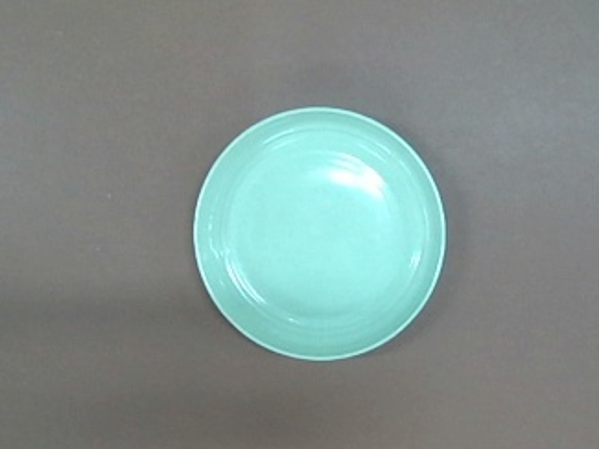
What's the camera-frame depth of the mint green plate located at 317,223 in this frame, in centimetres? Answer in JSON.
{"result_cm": 58.1}

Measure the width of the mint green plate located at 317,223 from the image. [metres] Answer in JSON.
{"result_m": 0.199}

